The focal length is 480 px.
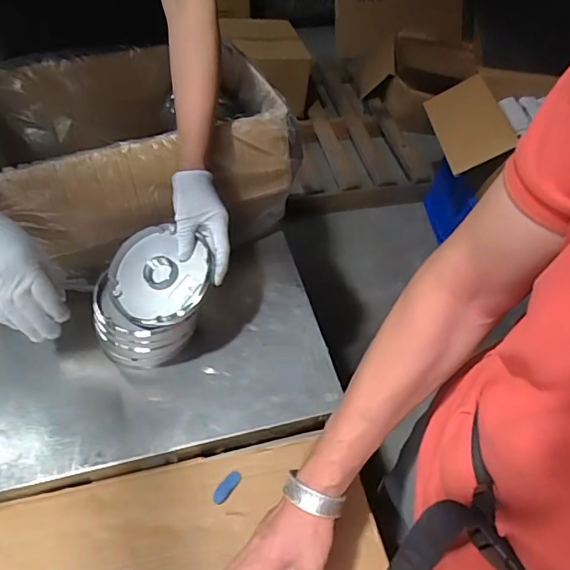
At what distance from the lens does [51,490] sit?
1.943 feet

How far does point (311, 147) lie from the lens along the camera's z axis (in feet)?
5.798

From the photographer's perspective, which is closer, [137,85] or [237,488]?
[237,488]

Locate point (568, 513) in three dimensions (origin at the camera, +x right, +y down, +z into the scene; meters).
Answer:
(0.155, 0.125, 0.259)

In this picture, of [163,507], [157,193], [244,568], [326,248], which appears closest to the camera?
[244,568]

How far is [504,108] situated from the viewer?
157.4 cm

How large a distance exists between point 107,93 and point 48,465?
0.566 metres

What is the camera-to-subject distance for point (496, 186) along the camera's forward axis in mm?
358

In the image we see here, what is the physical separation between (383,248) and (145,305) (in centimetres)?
116.9

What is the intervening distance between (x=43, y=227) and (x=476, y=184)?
1.252 meters

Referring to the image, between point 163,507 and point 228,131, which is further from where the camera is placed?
point 228,131

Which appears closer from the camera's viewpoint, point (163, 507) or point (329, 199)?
point (163, 507)

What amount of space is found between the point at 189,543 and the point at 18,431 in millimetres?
252

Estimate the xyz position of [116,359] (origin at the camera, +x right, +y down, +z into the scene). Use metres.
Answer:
(-0.232, 0.102, 0.669)

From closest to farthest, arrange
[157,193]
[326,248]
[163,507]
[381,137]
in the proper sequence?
[163,507], [157,193], [326,248], [381,137]

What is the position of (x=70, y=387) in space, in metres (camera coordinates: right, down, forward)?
(-0.287, 0.137, 0.653)

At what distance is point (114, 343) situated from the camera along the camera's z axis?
2.092ft

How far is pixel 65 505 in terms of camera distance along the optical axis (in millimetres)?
581

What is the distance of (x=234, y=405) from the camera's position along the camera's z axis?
653 millimetres

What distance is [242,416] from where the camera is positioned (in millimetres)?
641

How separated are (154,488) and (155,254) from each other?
29.8 centimetres

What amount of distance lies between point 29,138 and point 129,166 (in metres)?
0.218

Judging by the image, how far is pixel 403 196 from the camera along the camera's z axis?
5.883ft
